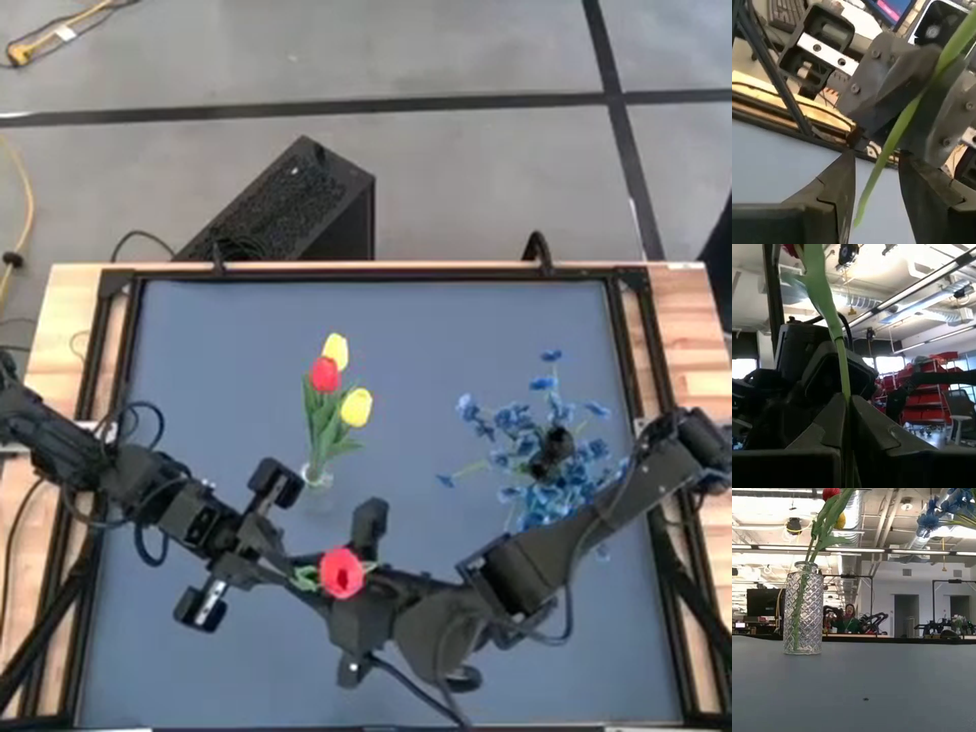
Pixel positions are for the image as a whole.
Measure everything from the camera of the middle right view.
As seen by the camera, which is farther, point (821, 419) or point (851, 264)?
point (851, 264)

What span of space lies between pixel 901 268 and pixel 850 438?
3.751m

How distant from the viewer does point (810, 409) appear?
155 millimetres

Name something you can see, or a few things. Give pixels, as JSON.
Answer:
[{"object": "stem", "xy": [843, 367]}]

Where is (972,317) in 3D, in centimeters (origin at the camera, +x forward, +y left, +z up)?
(505.2, -252.2, 104.5)

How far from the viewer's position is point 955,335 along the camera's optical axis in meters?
5.330

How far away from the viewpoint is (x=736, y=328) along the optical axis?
170.53 inches

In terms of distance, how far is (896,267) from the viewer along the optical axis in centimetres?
339.9

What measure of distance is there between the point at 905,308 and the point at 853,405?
419.2 cm

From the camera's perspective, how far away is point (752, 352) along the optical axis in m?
4.537

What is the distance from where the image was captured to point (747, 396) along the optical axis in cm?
16.0

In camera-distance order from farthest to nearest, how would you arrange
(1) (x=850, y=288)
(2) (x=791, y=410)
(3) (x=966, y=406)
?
(1) (x=850, y=288)
(3) (x=966, y=406)
(2) (x=791, y=410)

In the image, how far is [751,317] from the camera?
13.264 feet

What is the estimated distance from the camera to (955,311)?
4.733 meters

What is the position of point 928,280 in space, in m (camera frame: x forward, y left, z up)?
(3.125, -1.003, 1.158)

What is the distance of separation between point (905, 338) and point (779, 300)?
5.398 m

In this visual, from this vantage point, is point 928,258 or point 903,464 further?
point 928,258

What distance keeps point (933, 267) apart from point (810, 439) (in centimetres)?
363.9
